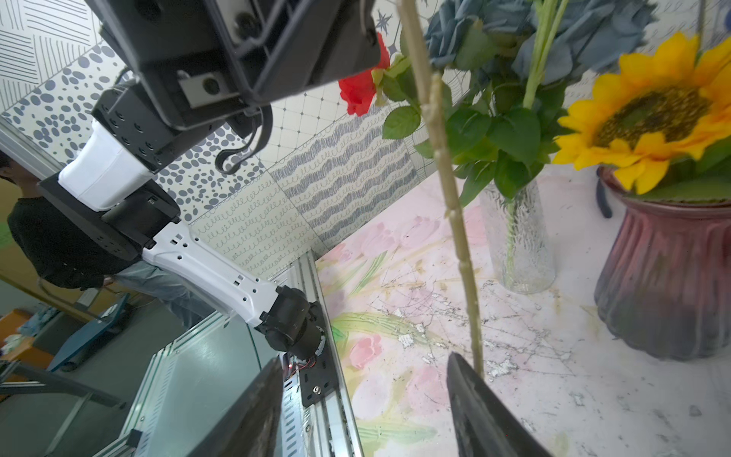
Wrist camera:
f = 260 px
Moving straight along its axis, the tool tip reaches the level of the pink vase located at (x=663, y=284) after 12.1 centimetres.
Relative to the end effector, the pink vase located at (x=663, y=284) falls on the right.
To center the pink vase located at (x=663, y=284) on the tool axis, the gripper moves 26.9 centimetres right and 6.0 centimetres down.
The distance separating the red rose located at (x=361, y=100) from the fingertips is 25.6 centimetres.
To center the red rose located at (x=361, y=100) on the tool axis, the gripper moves 0.3 centimetres left and 7.5 centimetres up.
